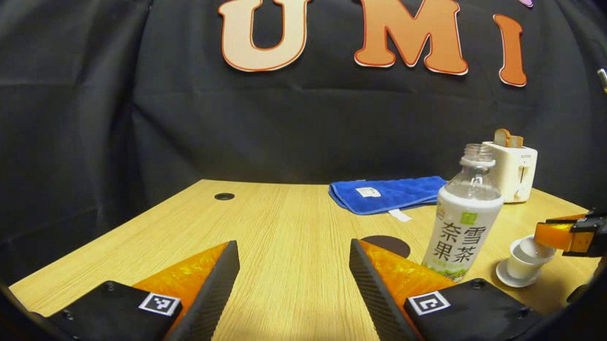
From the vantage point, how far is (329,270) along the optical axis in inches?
11.75

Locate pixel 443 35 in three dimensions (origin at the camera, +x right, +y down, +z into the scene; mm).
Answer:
(436, -444, 490)

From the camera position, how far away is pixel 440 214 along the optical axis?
6.49 inches

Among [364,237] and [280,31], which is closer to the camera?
[364,237]

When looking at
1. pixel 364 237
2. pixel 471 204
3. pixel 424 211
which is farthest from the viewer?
pixel 424 211

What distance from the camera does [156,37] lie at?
528 mm

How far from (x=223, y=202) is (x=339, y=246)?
299 millimetres

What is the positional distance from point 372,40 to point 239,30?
0.38 meters

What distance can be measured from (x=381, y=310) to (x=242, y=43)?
27.32 inches

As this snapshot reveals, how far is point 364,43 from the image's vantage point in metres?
0.52

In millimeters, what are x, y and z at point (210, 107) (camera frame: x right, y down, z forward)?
(-272, -203, 612)

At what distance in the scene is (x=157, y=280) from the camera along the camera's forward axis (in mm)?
92

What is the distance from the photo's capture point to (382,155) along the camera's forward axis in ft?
2.13

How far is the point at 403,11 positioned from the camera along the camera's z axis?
468 millimetres

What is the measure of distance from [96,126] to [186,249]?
1.679 feet

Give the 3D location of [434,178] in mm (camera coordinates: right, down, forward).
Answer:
(393, 36, 620)

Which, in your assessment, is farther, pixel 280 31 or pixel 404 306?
pixel 280 31

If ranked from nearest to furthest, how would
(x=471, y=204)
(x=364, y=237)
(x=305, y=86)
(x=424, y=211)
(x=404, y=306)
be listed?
1. (x=404, y=306)
2. (x=471, y=204)
3. (x=364, y=237)
4. (x=424, y=211)
5. (x=305, y=86)

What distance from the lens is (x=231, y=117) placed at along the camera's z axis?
61.9cm

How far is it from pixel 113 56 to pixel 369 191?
876 millimetres

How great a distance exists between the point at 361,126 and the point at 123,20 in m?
0.87

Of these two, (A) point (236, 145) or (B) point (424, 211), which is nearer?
(B) point (424, 211)

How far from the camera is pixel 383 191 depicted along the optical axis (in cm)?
55.7
